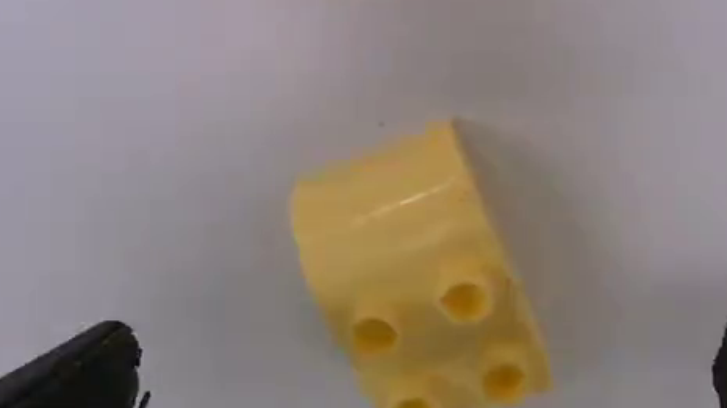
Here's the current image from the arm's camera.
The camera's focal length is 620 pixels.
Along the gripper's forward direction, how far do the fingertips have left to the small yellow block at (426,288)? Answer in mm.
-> 6 millimeters.
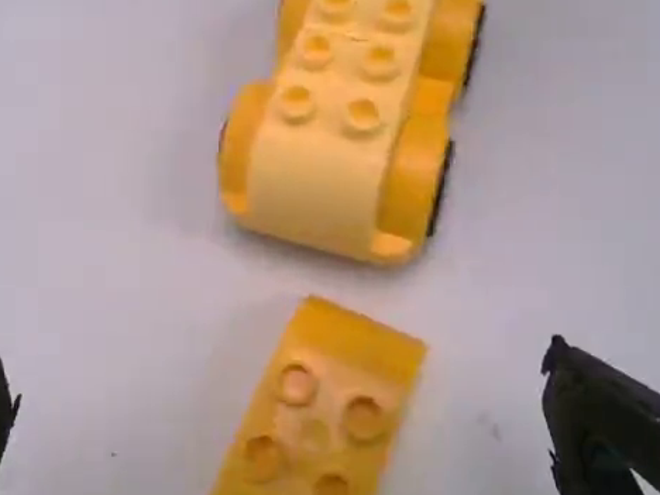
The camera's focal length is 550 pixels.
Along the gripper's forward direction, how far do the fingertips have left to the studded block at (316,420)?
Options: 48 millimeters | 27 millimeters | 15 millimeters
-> 15 millimeters
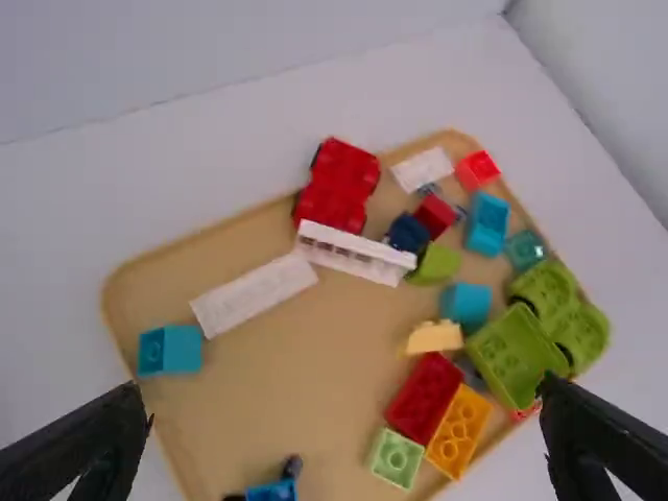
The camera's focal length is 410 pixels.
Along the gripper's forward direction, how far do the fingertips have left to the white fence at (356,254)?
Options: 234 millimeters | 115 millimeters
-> 234 millimeters
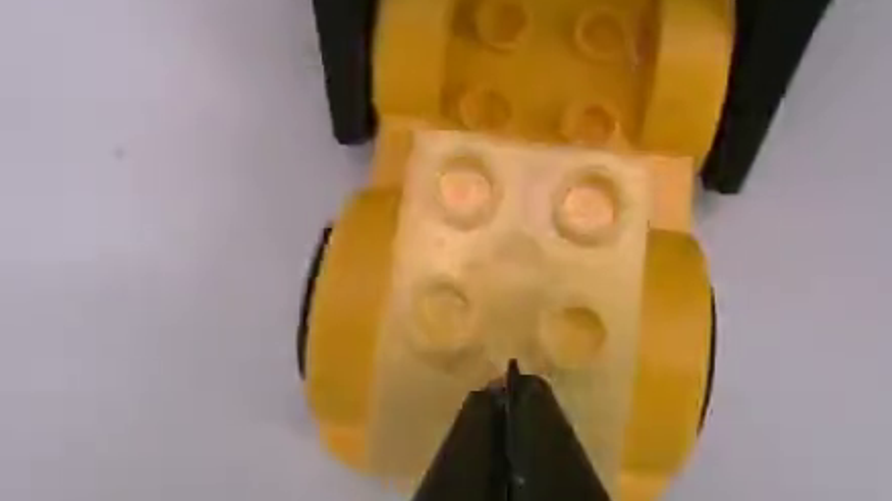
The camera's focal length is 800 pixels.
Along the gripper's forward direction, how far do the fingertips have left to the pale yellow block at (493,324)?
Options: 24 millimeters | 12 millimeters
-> 12 millimeters
